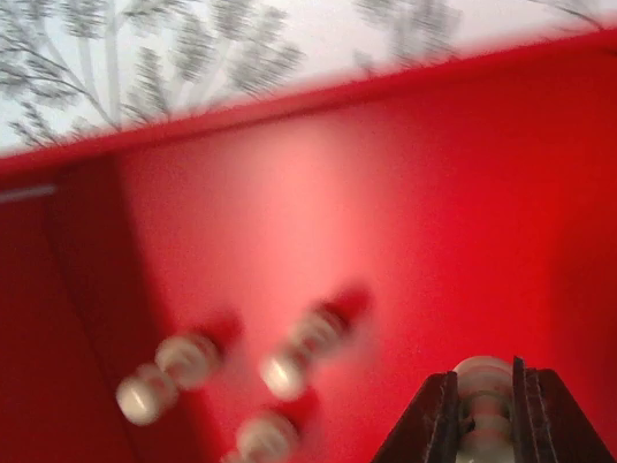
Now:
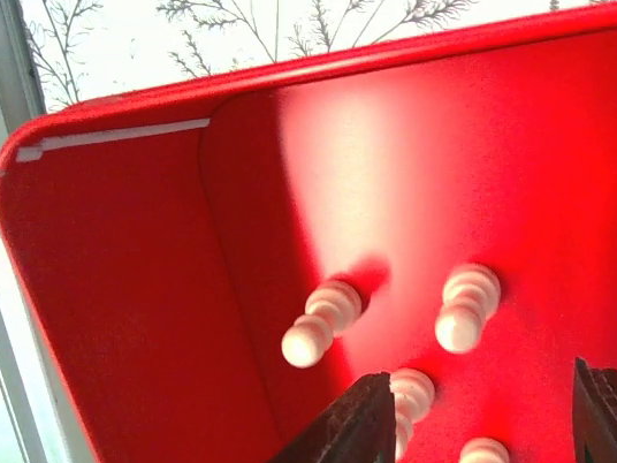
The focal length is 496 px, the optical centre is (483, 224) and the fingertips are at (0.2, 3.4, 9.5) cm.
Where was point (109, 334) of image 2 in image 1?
out of view
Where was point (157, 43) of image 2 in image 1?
[1, 114]
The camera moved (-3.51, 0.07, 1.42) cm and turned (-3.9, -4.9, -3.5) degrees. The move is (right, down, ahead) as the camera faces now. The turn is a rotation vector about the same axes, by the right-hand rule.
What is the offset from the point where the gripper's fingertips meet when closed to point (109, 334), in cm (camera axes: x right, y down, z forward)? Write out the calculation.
In image 1: out of view, so can't triangulate
Estimated depth ~ 10.9 cm
Right of the camera = (x - centre x) * depth / focal length = (109 - 483) * 10.9 / 496 = -8.2 cm
Down from the camera = (y - centre y) * depth / focal length = (334 - 224) * 10.9 / 496 = 2.4 cm
Offset = (right, down, depth) - fingertips = (-8.2, 2.4, 10.9) - (0.2, 3.4, 9.5) = (-8.4, -1.0, 1.4) cm
Would the fingertips close on that exact spot? no
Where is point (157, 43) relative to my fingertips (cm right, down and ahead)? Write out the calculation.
In image 1: (1, 114)
Lens distortion: small
With the camera's turn undone = (1, 114) rotated by (3.9, 4.9, 3.5) degrees = (77, 61)
Parallax in x = 77 - 157 = -80 px
Pixels from centre = 77 - 483 = -406 px
Depth = (focal length * move right - pixels from centre * move ahead) / parallax = (496 * (-3.51) - (-406) * 1.42) / (-80) = (-1740.96 - (-576.52)) / (-80) = -1164.44 / (-80) = 14.6 cm
Right of the camera ~ -9.8 cm
Down from the camera ~ -5.4 cm
Offset = (right, down, depth) - fingertips = (-9.8, -5.4, 14.6) - (0.2, 3.4, 9.5) = (-10.0, -8.8, 5.1) cm
Would the fingertips close on that exact spot? no
